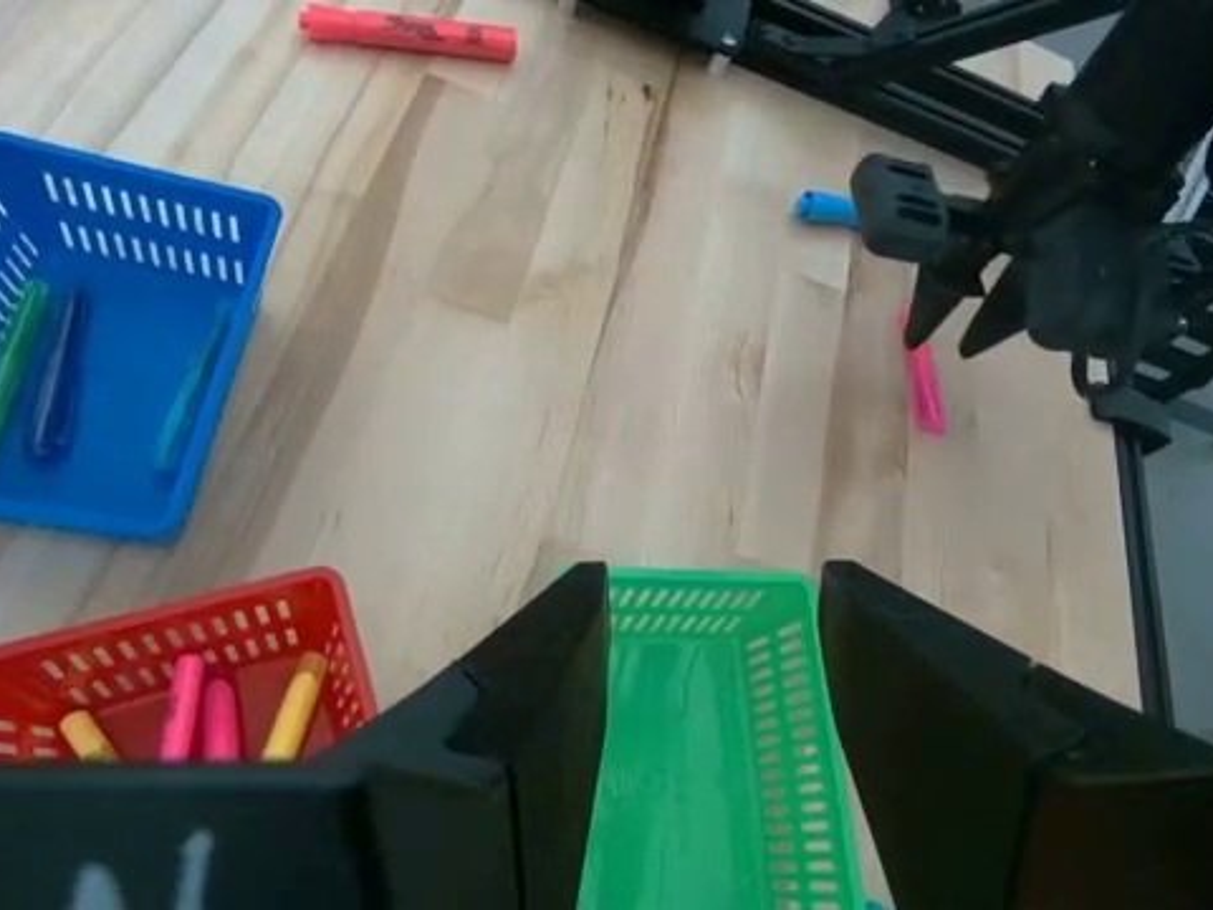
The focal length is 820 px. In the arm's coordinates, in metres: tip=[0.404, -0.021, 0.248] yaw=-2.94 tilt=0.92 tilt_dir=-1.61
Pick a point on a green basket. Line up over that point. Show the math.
Green basket: at (721, 832)
Where the gripper would land: (480, 826)
Offset right in the image: about 0.099 m
Offset up in the image: about 0.001 m
Image right, in the arm's axes = (cos(yaw), sin(yaw)) = (cos(-2.94), sin(-2.94)) = (-0.980, -0.200)
Image up, in the arm's axes = (-sin(yaw), cos(yaw)) = (0.200, -0.980)
Move = offset right * image right + offset up * image up = 0.099 * (-0.980, -0.200) + 0.001 * (0.200, -0.980) = (-0.097, -0.021) m
Target = tip + move = (0.404, -0.021) + (-0.097, -0.021) = (0.307, -0.042) m
Distance to move = sqrt((-0.097)^2 + (-0.021)^2) = 0.099 m
Lined up already (within 0.02 m)? 0.099 >= 0.02, so no
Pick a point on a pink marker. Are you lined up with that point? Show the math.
Pink marker: at (188, 668)
Where the gripper would land: (480, 826)
Offset right in the image: about -0.112 m
Offset up in the image: about 0.043 m
Image right, in the arm's axes = (cos(yaw), sin(yaw)) = (cos(-2.94), sin(-2.94)) = (-0.980, -0.200)
Image up, in the arm's axes = (-sin(yaw), cos(yaw)) = (0.200, -0.980)
Move = offset right * image right + offset up * image up = -0.112 * (-0.980, -0.200) + 0.043 * (0.200, -0.980) = (0.118, -0.020) m
Target = tip + move = (0.404, -0.021) + (0.118, -0.020) = (0.522, -0.041) m
Distance to move = sqrt(0.118^2 + (-0.020)^2) = 0.120 m
Lined up (within 0.02 m)? 0.120 >= 0.02, so no
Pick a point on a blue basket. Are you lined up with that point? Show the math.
Blue basket: at (147, 238)
Where the gripper would land: (480, 826)
Offset right in the image: about -0.175 m
Offset up in the image: about 0.227 m
Image right, in the arm's axes = (cos(yaw), sin(yaw)) = (cos(-2.94), sin(-2.94)) = (-0.980, -0.200)
Image up, in the arm's axes = (-sin(yaw), cos(yaw)) = (0.200, -0.980)
Move = offset right * image right + offset up * image up = -0.175 * (-0.980, -0.200) + 0.227 * (0.200, -0.980) = (0.217, -0.187) m
Target = tip + move = (0.404, -0.021) + (0.217, -0.187) = (0.621, -0.208) m
Distance to move = sqrt(0.217^2 + (-0.187)^2) = 0.286 m
Lined up (within 0.02 m)? 0.286 >= 0.02, so no
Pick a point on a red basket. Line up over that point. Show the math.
Red basket: at (97, 668)
Where the gripper would land: (480, 826)
Offset right in the image: about -0.138 m
Offset up in the image: about 0.039 m
Image right, in the arm's axes = (cos(yaw), sin(yaw)) = (cos(-2.94), sin(-2.94)) = (-0.980, -0.200)
Image up, in the arm's axes = (-sin(yaw), cos(yaw)) = (0.200, -0.980)
Move = offset right * image right + offset up * image up = -0.138 * (-0.980, -0.200) + 0.039 * (0.200, -0.980) = (0.143, -0.011) m
Target = tip + move = (0.404, -0.021) + (0.143, -0.011) = (0.547, -0.032) m
Distance to move = sqrt(0.143^2 + (-0.011)^2) = 0.143 m
Lined up already (within 0.02 m)? 0.143 >= 0.02, so no
